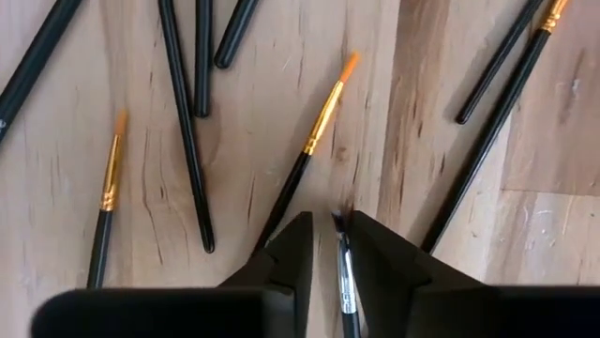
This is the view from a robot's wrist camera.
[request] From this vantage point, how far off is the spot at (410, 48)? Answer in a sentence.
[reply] I'd say 0.076 meters.
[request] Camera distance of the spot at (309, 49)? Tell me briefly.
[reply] Maybe 0.075 meters.
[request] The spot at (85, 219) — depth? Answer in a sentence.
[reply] I'd estimate 0.087 meters.
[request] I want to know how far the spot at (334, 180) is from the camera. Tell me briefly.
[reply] Estimated at 0.082 meters.
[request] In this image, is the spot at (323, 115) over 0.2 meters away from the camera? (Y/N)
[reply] N
